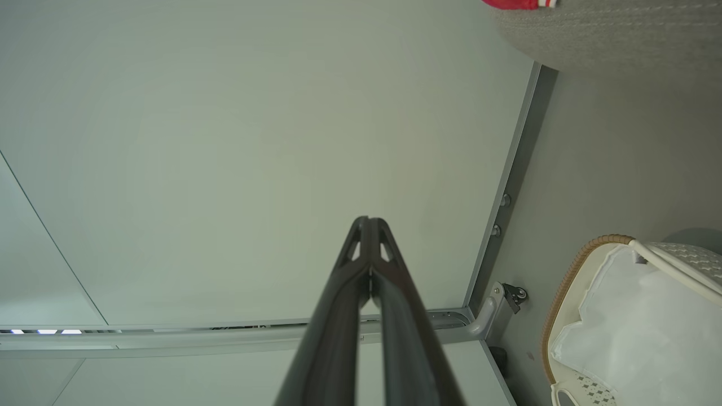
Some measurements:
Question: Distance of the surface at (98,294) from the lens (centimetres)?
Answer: approx. 75.3 cm

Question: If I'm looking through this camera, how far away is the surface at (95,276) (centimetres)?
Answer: approx. 72.1 cm

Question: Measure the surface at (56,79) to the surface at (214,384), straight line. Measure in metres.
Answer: approx. 0.752 m

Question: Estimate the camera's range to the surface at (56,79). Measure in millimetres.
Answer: approx. 501 mm

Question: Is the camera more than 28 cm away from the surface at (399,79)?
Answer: yes

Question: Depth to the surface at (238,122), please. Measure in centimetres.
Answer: approx. 58.2 cm

